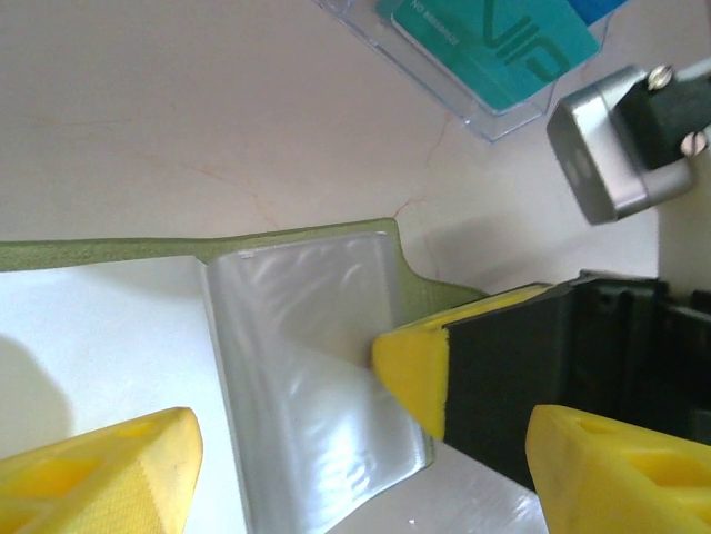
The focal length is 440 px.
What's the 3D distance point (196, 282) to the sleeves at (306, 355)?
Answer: 4.6 centimeters.
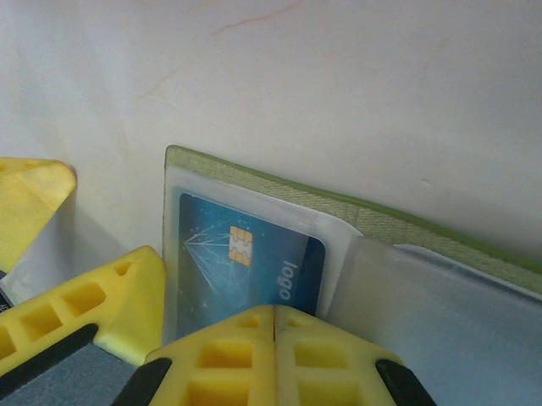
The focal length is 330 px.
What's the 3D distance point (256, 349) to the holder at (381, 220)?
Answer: 4.1 centimeters.
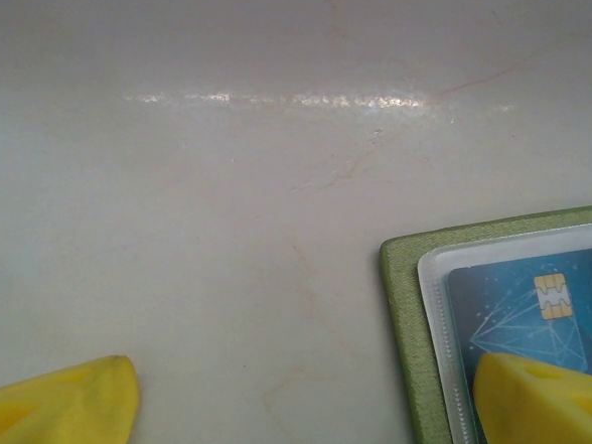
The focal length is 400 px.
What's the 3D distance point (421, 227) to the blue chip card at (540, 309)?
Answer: 3.7 centimeters.
